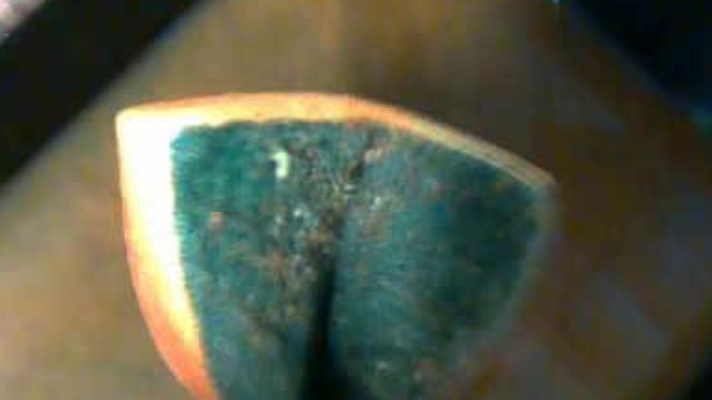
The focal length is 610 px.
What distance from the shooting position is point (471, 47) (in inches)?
6.95

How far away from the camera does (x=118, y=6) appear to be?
15.0 cm

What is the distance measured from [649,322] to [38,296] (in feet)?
0.547

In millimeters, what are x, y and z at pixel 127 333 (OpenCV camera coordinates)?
(-61, 36, 158)

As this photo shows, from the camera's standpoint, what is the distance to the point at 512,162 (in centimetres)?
17.1

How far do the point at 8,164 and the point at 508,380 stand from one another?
0.145 meters

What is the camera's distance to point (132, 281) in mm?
160

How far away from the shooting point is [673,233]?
0.561ft

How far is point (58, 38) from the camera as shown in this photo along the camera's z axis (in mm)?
142

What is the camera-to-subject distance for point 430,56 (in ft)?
0.575

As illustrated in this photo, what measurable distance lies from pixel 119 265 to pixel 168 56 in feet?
0.195

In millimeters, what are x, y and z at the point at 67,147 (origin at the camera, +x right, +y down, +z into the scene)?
(-79, -14, 165)

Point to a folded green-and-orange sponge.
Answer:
(348, 257)

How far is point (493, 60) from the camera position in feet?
0.578
